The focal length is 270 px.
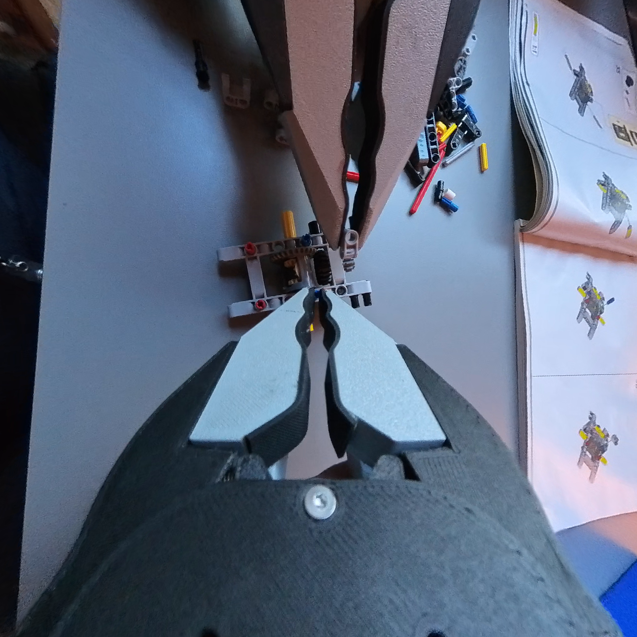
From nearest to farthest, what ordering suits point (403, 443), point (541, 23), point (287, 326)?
point (403, 443), point (287, 326), point (541, 23)

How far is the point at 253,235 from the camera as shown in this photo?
172 mm

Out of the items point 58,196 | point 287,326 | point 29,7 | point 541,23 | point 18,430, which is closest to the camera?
point 287,326

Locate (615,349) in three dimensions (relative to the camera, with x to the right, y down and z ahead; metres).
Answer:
(0.298, 0.031, 0.268)

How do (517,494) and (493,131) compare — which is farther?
(493,131)

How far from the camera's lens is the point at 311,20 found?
0.092 metres

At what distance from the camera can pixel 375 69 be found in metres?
0.105

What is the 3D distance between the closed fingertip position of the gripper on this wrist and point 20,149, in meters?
0.283

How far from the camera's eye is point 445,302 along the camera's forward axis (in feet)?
0.702

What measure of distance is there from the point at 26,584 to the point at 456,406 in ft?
0.697

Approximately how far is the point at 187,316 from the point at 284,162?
0.120 meters

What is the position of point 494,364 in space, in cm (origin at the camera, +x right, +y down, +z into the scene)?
(14.8, 3.9, 22.5)

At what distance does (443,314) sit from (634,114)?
361mm

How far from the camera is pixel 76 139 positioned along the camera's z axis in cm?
14.5

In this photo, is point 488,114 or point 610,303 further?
point 610,303

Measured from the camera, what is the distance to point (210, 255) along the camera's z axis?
6.42 inches

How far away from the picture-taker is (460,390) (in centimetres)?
21.3

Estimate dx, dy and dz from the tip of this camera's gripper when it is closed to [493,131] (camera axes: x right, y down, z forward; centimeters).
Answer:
(15.8, -15.5, 8.8)

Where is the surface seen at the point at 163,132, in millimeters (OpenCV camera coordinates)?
(-92, -110, 159)

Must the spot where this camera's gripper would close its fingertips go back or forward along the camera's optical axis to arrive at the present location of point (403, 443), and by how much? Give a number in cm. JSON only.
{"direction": "back", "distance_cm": 8.9}

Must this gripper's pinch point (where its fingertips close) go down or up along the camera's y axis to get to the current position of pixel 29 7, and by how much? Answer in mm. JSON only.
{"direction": "up", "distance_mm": 717}

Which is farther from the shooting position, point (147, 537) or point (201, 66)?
point (201, 66)

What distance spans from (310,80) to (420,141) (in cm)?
13.7

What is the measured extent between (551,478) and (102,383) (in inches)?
13.63

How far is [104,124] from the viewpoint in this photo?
0.491 ft

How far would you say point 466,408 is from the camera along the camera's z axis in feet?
0.240

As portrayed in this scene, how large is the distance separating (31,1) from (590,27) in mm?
1099
